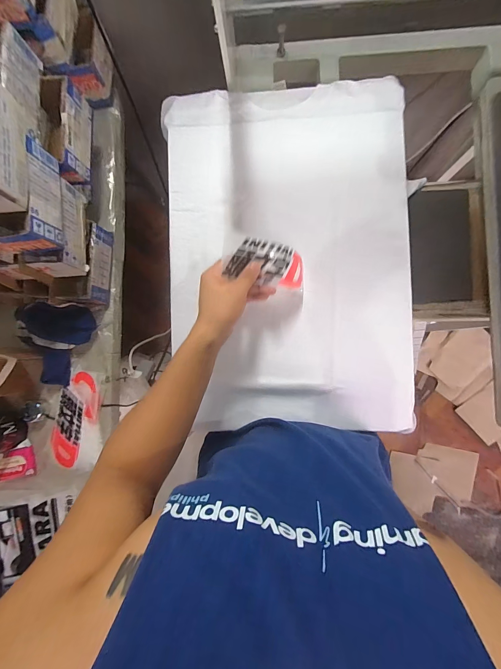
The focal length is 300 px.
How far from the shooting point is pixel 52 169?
1.643 feet

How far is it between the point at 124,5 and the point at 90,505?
90.7 centimetres

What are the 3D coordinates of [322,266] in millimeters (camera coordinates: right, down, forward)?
(124, -116, 513)

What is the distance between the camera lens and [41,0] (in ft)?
1.785

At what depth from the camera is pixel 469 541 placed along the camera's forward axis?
1.366 meters

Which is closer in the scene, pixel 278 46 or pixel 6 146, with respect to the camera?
pixel 6 146

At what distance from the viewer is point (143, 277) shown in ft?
4.977

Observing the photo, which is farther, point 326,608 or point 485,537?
point 485,537

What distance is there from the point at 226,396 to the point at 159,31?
32.39 inches

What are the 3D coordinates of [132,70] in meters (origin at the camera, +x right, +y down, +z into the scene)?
(-0.278, -0.620, 0.703)

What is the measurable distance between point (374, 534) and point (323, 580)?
0.189ft

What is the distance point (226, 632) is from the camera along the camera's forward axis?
6.51 inches

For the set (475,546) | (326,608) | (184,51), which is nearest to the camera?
(326,608)

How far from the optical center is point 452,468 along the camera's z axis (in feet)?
4.592

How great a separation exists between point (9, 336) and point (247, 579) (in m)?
0.781

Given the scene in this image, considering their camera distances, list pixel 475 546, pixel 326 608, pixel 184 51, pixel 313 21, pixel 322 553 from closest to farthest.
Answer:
1. pixel 326 608
2. pixel 322 553
3. pixel 313 21
4. pixel 184 51
5. pixel 475 546

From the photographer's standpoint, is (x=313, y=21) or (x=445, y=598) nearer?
(x=445, y=598)

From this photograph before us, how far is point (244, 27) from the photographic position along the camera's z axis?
0.636 m

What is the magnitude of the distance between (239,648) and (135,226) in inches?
63.65

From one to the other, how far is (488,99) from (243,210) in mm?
480

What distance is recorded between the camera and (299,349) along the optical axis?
51.7 centimetres

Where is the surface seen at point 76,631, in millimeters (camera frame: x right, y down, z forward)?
(-108, 184, 185)

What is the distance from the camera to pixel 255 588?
186 millimetres
